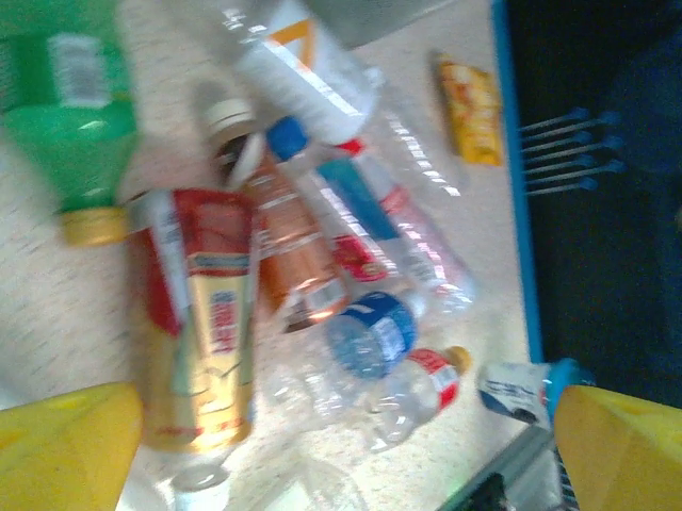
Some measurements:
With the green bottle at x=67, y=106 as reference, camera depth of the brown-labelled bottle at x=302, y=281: farther.
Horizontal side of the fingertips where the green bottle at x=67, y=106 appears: left
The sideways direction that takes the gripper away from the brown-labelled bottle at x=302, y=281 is right.
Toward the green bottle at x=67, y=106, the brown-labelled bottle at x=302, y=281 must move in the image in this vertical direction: up.
